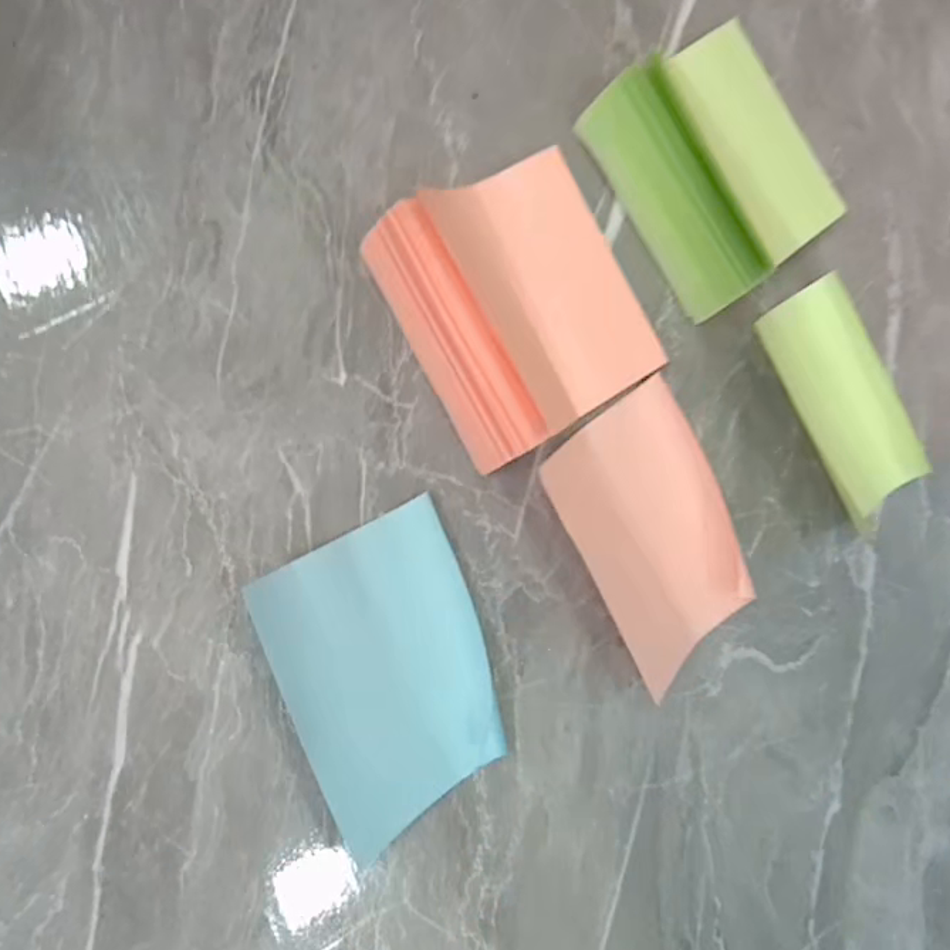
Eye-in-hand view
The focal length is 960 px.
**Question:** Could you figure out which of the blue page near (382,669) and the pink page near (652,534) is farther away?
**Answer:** The pink page

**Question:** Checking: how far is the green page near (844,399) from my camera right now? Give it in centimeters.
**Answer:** 33.6cm

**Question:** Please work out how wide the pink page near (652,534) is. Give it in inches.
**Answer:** 2.1in

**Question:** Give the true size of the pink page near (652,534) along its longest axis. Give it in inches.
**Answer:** 3.0in

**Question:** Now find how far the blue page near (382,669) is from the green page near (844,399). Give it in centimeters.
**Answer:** 19.0cm

